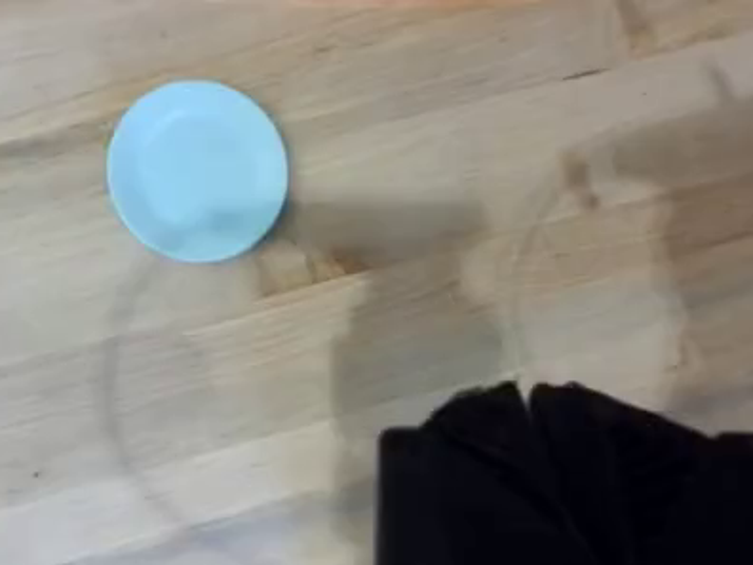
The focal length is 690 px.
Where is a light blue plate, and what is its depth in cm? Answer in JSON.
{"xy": [196, 168], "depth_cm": 44.9}
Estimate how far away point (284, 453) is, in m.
0.474
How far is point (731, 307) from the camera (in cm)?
48.7
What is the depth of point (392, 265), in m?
0.468
